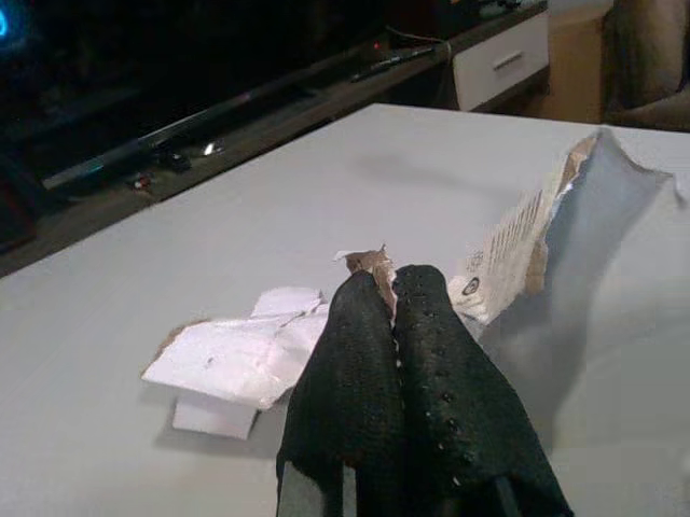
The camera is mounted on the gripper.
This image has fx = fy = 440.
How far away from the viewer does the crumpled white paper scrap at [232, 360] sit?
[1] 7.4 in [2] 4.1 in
1
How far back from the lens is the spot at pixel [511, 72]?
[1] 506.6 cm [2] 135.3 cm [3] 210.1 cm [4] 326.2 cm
2
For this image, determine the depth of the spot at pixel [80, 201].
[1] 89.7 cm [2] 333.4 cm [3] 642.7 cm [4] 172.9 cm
1
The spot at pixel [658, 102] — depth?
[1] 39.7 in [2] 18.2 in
1
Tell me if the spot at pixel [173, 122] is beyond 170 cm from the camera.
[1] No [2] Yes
1
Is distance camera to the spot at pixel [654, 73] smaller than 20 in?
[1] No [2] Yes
1
